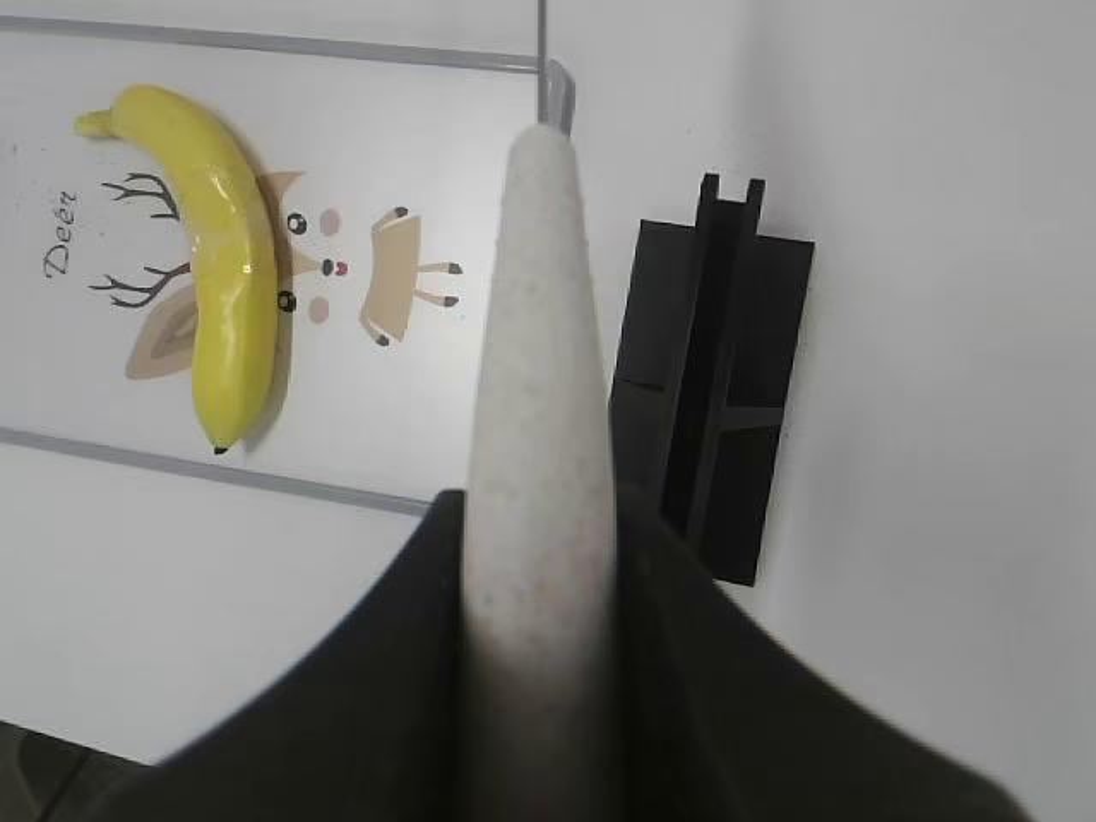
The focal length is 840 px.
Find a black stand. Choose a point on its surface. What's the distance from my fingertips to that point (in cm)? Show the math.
Where the fingertips would meet: at (542, 555), depth ≈ 12.1 cm
Black stand: at (716, 291), depth ≈ 26.9 cm
Forward = object depth - fingertip depth = 26.9 - 12.1 = 14.8 cm
Right of the fingertips ≈ 5.4 cm
Down from the fingertips ≈ -5.3 cm
Total distance = sqrt(forward^2 + right^2 + down^2) = sqrt(14.8^2 + 5.4^2 + (-5.3)^2) = 16.6 cm
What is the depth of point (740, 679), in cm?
7.3
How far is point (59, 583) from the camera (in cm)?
45.1
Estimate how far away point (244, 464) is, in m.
0.43
